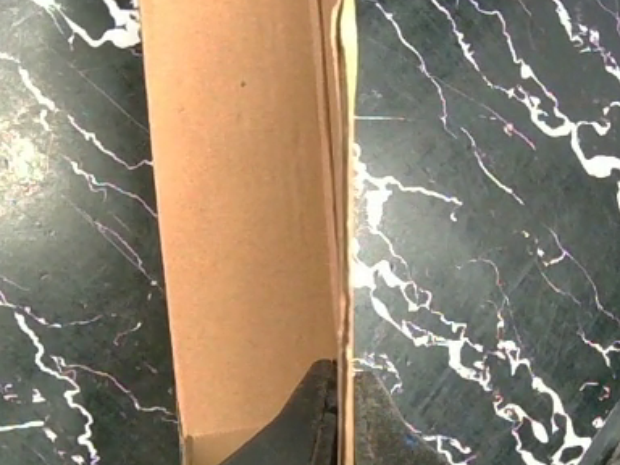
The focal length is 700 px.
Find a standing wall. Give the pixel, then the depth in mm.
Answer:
(242,144), 167 mm

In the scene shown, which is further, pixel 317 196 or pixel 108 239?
pixel 108 239

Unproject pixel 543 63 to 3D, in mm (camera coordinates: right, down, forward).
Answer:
(123, -88, 366)

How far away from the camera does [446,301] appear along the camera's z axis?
0.339 metres

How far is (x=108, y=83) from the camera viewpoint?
280 mm

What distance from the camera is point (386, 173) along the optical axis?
328 millimetres

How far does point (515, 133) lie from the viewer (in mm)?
358

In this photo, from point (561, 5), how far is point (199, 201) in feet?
0.921

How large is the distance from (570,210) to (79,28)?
25.5cm

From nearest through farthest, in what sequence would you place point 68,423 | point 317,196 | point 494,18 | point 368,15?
point 317,196 → point 68,423 → point 368,15 → point 494,18

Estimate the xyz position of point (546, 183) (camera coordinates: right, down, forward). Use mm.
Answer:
(126, -26, 365)

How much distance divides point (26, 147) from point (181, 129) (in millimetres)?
122

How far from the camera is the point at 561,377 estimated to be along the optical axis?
14.45 inches

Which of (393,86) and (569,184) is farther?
(569,184)

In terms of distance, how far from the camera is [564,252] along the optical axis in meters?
0.369

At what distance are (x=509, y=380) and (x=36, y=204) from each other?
239 millimetres

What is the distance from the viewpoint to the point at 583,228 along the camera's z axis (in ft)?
1.230

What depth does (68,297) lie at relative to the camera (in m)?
0.272
